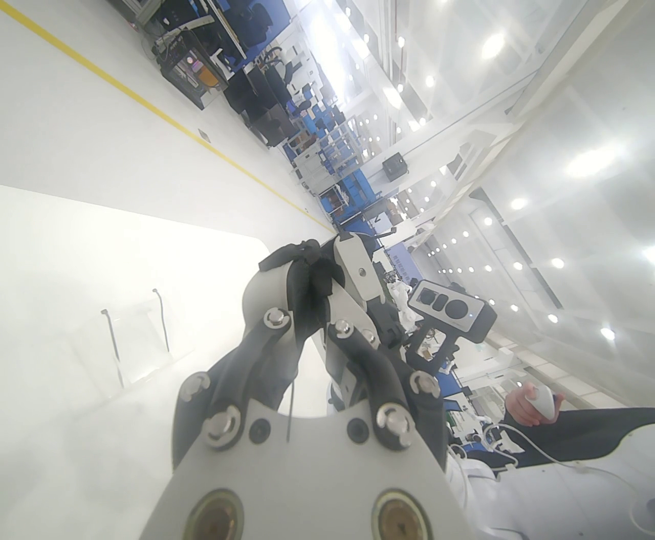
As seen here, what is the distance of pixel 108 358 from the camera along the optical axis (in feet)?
0.91

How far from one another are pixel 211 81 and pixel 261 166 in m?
1.21

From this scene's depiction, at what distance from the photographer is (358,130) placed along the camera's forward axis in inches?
231.19

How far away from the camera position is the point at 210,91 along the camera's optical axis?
8.541 feet

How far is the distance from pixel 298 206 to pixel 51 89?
11.138ft

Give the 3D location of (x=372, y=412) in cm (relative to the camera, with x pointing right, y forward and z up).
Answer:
(1.6, 6.4, -4.1)

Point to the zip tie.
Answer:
[290, 403]

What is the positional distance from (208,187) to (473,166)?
5.55 m

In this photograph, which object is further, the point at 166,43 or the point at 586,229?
the point at 586,229

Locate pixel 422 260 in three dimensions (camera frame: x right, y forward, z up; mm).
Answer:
(3295, 6983, 241)

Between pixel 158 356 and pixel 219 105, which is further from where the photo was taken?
pixel 219 105

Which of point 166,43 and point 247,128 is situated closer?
point 166,43

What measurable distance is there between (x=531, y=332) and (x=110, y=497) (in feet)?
26.58

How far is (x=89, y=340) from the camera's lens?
27.1 centimetres

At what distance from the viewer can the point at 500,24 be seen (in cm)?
322.2

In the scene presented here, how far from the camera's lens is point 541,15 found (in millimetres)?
2790

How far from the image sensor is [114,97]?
1.52 metres

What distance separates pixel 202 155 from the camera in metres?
2.20
